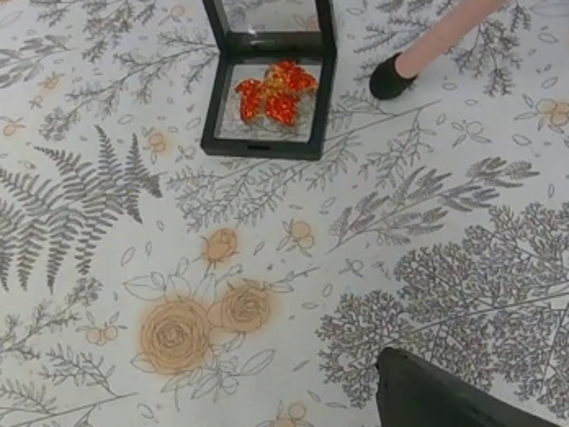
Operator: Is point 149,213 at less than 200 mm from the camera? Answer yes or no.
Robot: no
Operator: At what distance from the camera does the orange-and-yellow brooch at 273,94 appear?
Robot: 411 mm
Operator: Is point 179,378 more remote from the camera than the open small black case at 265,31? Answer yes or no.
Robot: no
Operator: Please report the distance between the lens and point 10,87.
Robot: 467 mm
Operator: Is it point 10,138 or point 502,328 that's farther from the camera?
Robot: point 10,138
